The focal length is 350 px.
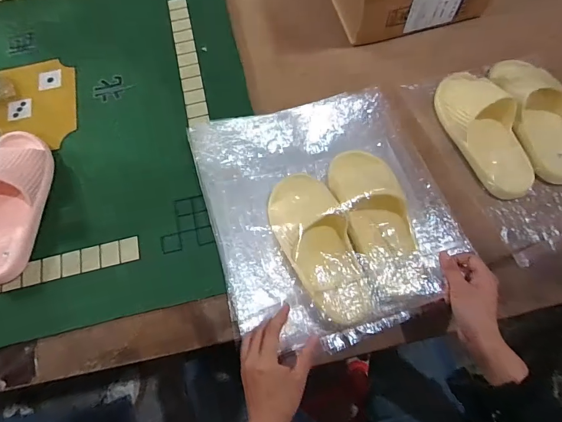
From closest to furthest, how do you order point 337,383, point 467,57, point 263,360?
point 263,360
point 467,57
point 337,383

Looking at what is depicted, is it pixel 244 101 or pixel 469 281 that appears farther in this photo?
pixel 244 101

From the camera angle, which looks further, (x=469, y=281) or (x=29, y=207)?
(x=29, y=207)

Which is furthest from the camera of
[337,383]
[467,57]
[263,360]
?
[337,383]

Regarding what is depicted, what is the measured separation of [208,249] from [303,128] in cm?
26.4

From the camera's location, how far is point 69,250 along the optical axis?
56.7 cm

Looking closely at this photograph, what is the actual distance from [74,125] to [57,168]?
9.3 cm

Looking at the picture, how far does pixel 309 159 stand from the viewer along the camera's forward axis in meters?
0.607

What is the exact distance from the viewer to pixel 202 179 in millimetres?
577

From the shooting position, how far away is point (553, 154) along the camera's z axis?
1.851 feet

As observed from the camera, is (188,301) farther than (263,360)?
Yes

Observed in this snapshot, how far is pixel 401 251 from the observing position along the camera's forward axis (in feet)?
1.586

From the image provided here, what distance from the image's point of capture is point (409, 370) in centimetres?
58.4

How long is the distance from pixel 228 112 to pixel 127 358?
17.01 inches

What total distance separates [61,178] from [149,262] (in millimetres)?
223

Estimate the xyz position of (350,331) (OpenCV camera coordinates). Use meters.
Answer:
(0.103, 0.178, 0.507)

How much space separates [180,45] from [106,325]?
0.530 meters

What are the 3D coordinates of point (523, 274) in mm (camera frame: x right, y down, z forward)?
(375, 98, 522)

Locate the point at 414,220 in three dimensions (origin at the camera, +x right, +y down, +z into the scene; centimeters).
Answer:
(21.0, 1.6, 53.7)

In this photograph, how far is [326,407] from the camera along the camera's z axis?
2.220 feet

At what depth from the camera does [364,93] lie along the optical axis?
0.617 meters

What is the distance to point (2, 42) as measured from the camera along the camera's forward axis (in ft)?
2.416

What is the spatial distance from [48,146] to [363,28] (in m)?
0.606
